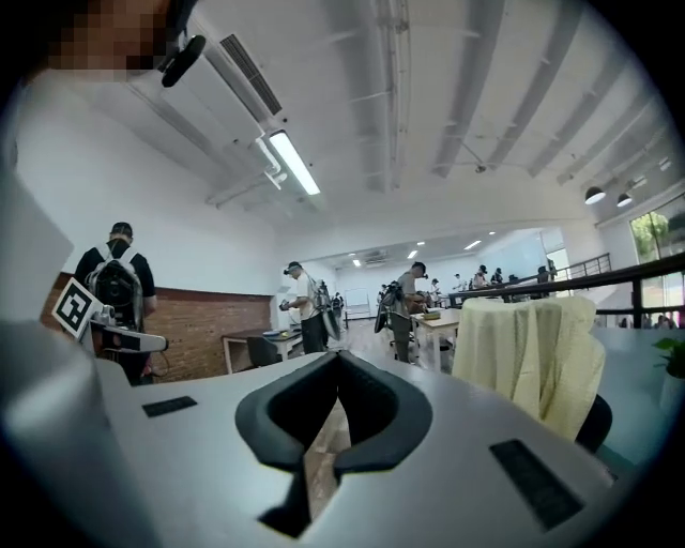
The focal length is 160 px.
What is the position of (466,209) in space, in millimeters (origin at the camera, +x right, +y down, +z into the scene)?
(2836, -1388, 2951)

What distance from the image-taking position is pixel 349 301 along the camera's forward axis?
6.193 meters

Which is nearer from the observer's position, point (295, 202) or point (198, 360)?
point (198, 360)

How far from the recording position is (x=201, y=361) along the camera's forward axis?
5.662ft

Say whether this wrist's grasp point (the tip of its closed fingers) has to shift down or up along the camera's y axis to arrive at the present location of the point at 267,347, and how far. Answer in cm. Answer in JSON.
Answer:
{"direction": "down", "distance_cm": 86.3}

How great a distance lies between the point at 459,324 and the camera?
1.311 ft

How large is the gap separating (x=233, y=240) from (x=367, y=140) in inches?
111.61

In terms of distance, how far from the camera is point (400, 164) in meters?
2.539

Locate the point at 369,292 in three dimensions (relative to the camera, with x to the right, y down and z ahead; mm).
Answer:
(1170, 826, 6110)

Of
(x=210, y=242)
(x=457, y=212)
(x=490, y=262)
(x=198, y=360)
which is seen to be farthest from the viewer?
(x=490, y=262)

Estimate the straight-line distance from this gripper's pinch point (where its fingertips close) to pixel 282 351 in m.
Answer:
2.079

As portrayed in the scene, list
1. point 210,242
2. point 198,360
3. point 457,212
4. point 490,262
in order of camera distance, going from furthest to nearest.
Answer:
point 490,262, point 457,212, point 210,242, point 198,360

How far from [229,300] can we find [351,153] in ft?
10.693

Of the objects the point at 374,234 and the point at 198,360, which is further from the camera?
the point at 374,234

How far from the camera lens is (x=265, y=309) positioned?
3.294 meters

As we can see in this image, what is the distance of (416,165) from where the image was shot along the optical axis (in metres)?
2.882

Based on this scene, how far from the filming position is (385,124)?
1754mm

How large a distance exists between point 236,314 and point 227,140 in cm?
258.2

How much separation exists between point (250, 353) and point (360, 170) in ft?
11.627

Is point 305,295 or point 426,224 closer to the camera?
point 305,295

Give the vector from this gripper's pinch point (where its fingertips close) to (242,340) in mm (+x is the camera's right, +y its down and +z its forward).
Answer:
(-1336, 916, 1849)

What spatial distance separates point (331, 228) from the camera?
3601mm

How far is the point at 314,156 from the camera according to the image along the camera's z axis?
2.338 m

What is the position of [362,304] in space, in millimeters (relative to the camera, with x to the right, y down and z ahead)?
(879, 1273, 6069)

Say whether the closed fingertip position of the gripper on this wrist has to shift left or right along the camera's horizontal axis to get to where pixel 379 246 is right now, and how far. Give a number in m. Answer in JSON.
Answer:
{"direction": "right", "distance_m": 0.844}

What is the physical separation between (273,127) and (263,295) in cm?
302.2

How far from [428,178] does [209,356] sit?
5.503m
